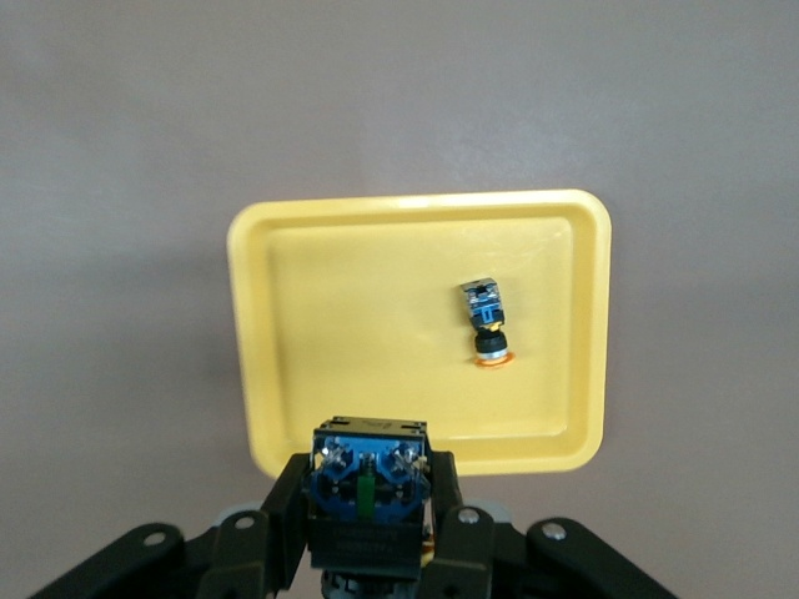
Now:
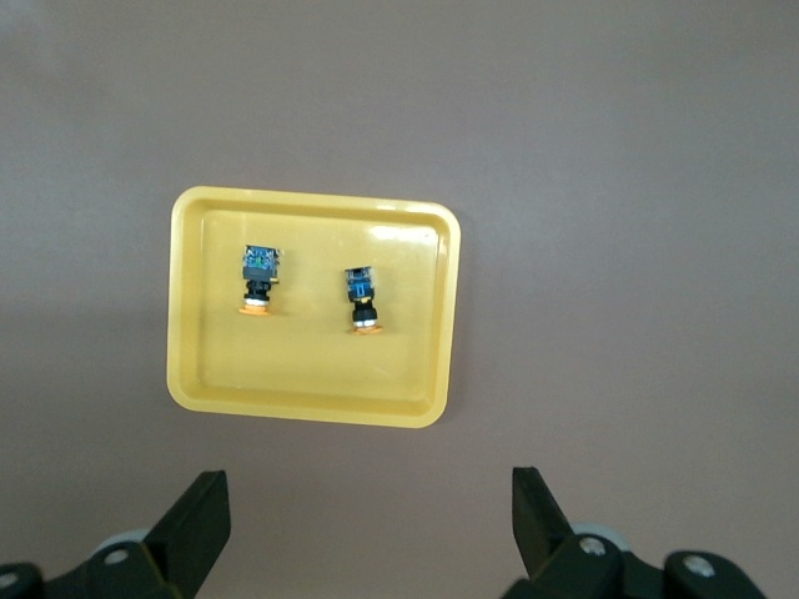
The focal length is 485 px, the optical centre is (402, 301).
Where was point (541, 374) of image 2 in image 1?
[710, 385]
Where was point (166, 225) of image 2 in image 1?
[221, 254]
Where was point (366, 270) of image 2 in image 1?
[490, 287]
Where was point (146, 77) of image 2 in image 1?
[165, 61]
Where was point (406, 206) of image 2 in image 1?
[536, 197]
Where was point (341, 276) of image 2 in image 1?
[452, 294]
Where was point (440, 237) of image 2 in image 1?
[575, 231]
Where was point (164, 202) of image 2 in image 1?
[212, 226]
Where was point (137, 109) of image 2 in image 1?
[159, 106]
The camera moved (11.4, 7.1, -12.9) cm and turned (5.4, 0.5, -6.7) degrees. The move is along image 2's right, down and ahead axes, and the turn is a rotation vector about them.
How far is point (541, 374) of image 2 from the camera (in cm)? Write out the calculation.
Match in image 1: (710, 385)
Lens distortion: small
Without the rotation = (710, 385) rotated by (-5.4, -0.5, 6.7) degrees = (697, 469)
Parallax in x = 697 - 541 = 156 px
Pixels from centre = 697 - 402 = 295 px
Depth = (focal length * move right - pixels from centre * move ahead) / parallax = (485 * 11.4 - 295 * (-12.9)) / 156 = (5529 - (-3805.5)) / 156 = 9334.5 / 156 = 59.8 cm
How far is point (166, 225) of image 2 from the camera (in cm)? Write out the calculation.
Match in image 1: (221, 254)
Lens distortion: small
Without the rotation = (221, 254) rotated by (-5.4, -0.5, 6.7) degrees = (221, 279)
Parallax in x = 221 - 166 = 55 px
Pixels from centre = 221 - 402 = -181 px
Depth = (focal length * move right - pixels from centre * move ahead) / parallax = (485 * 11.4 - (-181) * (-12.9)) / 55 = (5529 - 2334.9) / 55 = 3194.1 / 55 = 58.1 cm
